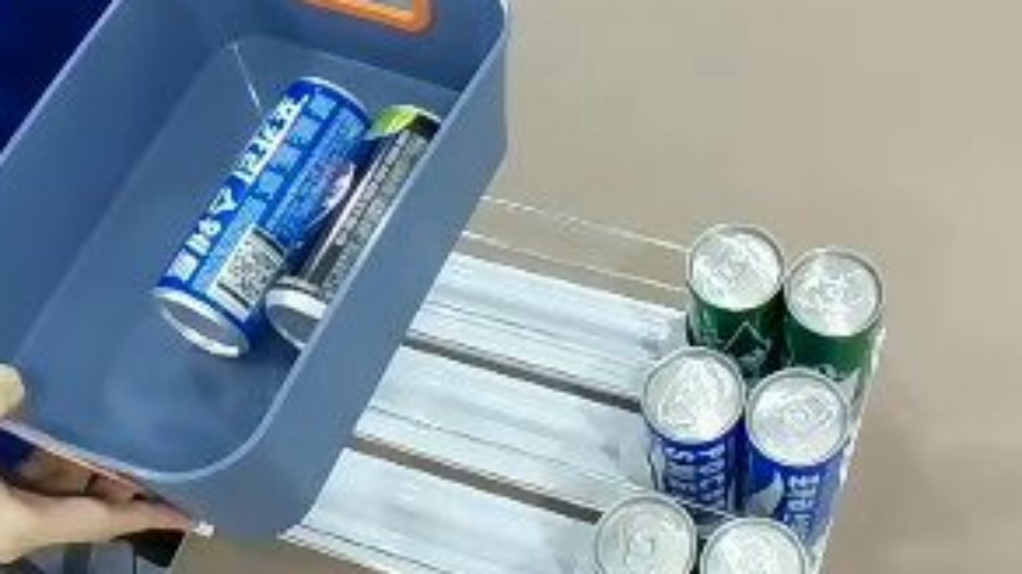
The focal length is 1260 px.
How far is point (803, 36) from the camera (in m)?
0.876
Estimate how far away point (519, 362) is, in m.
0.789
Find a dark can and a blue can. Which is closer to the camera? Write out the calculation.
Dark can: pixel (729, 260), depth ~ 64.7 cm
Blue can: pixel (281, 190), depth ~ 56.0 cm
Comparison: 56.0 < 64.7
Closer: blue can
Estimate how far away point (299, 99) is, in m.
0.578
